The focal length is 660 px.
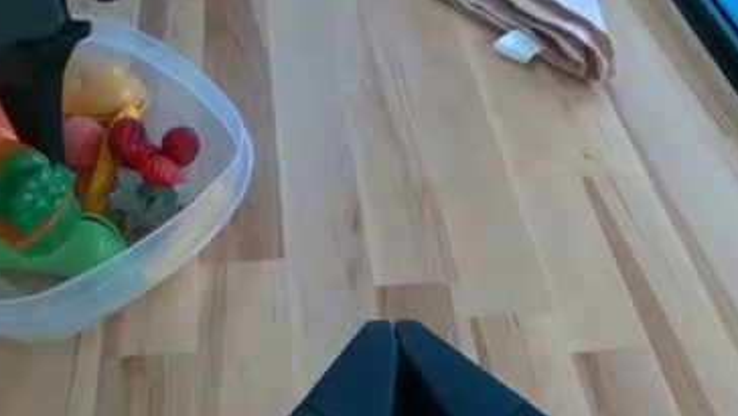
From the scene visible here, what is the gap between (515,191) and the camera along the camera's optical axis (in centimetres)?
38.0

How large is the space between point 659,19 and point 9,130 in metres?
0.444

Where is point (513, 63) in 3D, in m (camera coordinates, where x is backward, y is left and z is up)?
(-0.452, -0.096, 0.096)

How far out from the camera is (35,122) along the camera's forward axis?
263 mm

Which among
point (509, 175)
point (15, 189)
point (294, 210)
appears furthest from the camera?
point (509, 175)

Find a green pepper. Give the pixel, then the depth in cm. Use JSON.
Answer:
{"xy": [82, 248], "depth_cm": 29.0}

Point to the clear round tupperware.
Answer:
(207, 201)

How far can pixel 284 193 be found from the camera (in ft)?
1.179

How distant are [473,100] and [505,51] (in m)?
0.053

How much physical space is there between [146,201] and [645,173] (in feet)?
0.933

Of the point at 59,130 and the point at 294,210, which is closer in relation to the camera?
the point at 59,130

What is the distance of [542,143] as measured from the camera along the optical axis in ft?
1.337

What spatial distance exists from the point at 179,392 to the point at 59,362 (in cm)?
5.6

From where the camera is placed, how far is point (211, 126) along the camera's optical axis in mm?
342

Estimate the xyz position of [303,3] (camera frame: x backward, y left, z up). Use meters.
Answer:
(-0.471, 0.047, 0.144)

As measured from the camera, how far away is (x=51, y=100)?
258mm

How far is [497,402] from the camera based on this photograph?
76mm

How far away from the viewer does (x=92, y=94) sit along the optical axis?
0.338m

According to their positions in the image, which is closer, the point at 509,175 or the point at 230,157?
the point at 230,157
